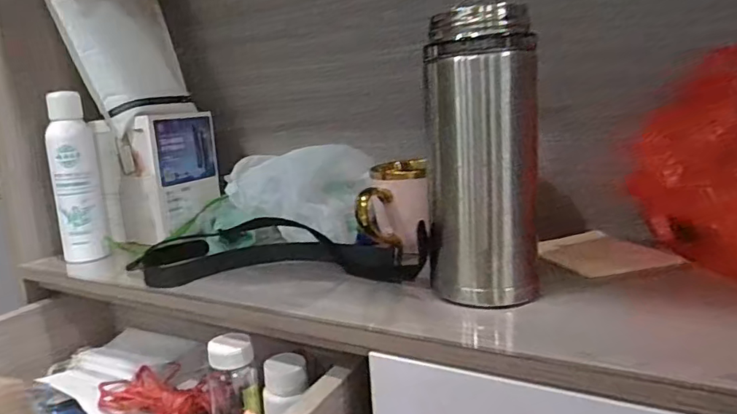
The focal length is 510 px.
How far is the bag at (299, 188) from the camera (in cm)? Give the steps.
Edge pixels: (226, 186), (367, 186)
Actual size ≈ 16.1 cm
Size in pixels = 367 - 226 = 141 px
Distance = focal length * actual size / size in pixels = 510 * 16.1 / 141 = 58.2 cm
